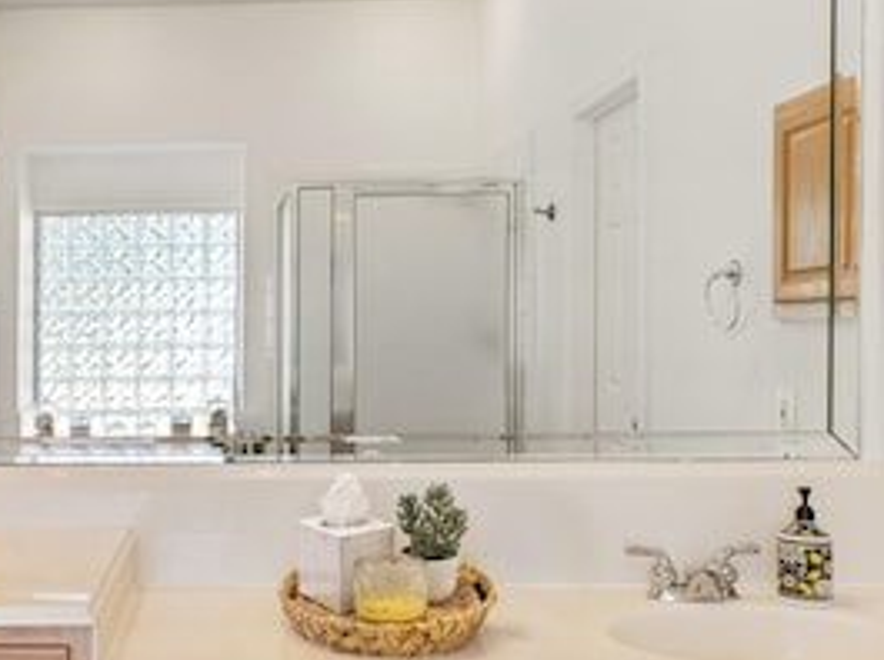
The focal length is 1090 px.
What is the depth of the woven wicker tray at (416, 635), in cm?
151.7
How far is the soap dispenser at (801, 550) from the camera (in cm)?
177.6
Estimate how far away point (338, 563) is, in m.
1.62
